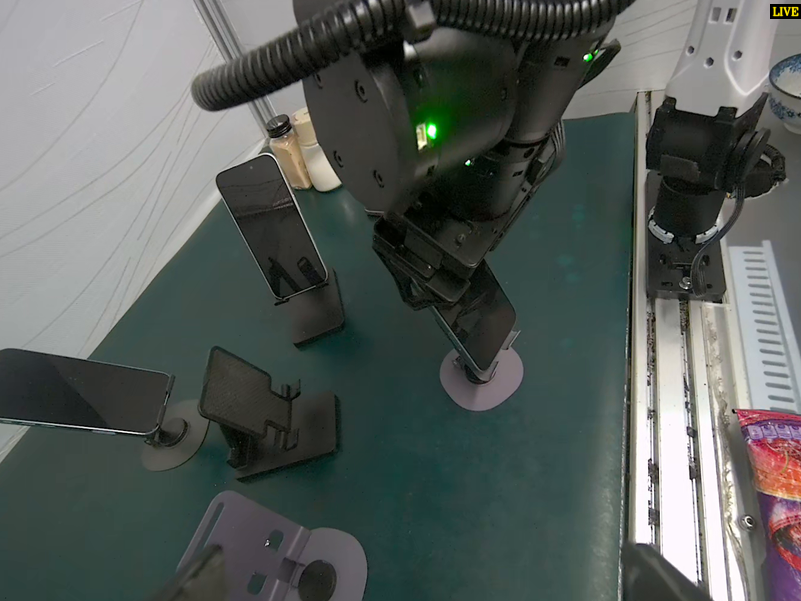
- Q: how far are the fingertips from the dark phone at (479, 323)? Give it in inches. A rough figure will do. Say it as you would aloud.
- eleven inches
